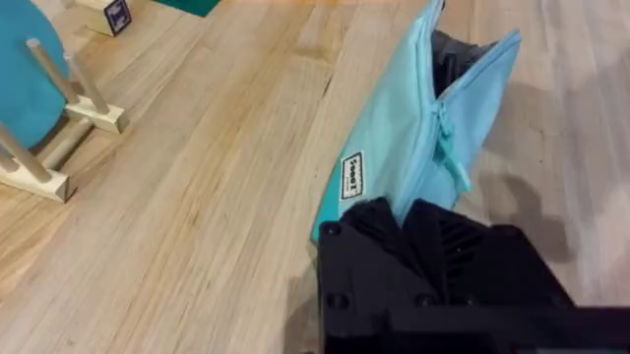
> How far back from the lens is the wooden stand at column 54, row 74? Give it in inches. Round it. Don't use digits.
Ten inches.
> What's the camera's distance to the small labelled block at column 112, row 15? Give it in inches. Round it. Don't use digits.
Thirteen inches.
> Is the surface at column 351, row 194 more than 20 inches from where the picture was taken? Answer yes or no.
No.
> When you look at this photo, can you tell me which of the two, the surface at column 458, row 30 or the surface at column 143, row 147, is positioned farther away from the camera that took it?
The surface at column 458, row 30.
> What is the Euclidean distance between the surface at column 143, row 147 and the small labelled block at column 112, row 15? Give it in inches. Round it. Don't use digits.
Six inches.
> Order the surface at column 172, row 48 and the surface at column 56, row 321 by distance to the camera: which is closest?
The surface at column 56, row 321.
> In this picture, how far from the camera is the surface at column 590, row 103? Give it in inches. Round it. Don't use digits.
Fifteen inches.
